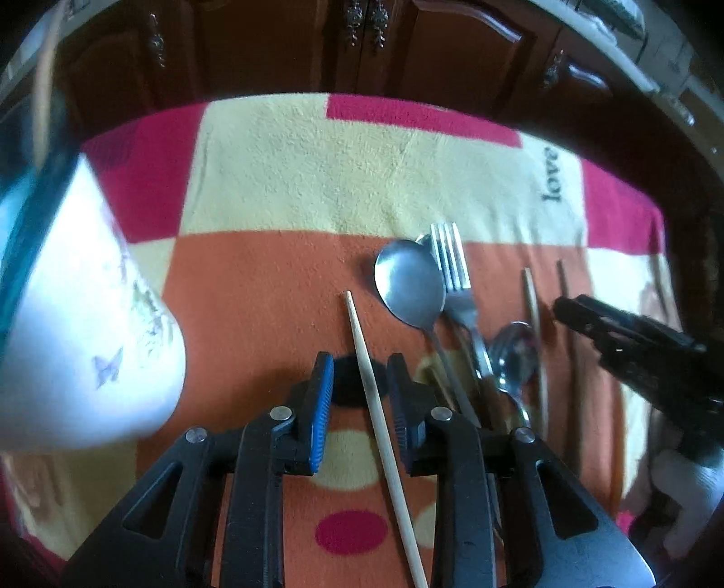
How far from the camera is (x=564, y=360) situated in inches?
6.02

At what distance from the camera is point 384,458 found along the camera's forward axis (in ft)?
0.390

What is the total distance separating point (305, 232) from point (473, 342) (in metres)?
0.120

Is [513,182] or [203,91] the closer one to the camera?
[513,182]

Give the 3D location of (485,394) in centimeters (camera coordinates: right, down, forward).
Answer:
(7.0, 5.3, 13.5)

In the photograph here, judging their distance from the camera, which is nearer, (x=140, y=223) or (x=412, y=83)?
(x=140, y=223)

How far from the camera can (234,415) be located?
0.400ft

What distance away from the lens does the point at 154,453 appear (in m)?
0.103

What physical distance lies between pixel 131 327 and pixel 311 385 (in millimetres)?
70

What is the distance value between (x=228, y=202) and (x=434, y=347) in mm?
156

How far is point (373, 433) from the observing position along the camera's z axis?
0.413ft

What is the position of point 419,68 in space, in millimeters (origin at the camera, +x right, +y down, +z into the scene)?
(125, -461, 412)

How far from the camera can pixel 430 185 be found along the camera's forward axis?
18.0 centimetres

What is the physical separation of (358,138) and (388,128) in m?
0.023

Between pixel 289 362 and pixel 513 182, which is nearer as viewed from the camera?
pixel 289 362

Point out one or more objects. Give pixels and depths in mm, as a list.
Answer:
- ungripped chopstick (378, 407): 129 mm

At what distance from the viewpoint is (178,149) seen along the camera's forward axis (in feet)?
0.497

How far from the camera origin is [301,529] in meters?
0.099
